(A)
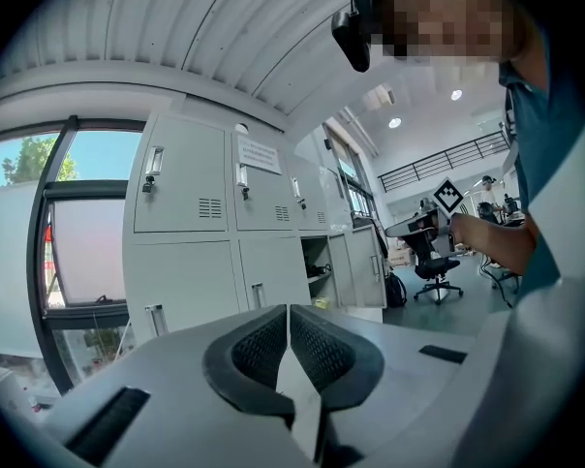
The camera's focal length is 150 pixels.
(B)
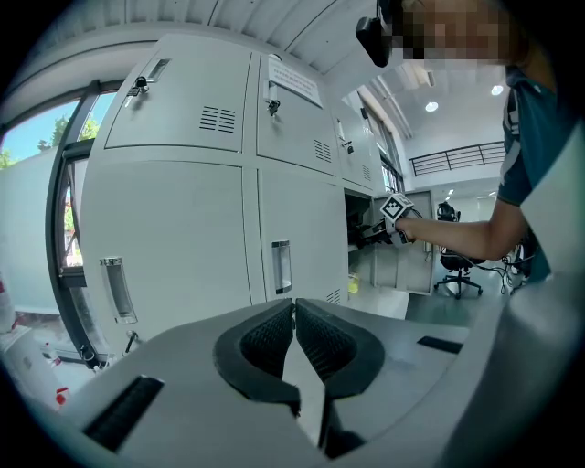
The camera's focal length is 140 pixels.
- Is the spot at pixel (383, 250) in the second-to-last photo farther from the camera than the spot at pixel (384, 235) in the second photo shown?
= Yes
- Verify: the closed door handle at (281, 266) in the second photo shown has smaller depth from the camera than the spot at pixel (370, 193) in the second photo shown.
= Yes
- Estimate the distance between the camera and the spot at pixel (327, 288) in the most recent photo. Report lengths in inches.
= 14.6
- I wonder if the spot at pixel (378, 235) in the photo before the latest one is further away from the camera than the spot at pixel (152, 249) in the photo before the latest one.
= Yes
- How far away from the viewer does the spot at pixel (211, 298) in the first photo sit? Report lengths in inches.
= 14.0
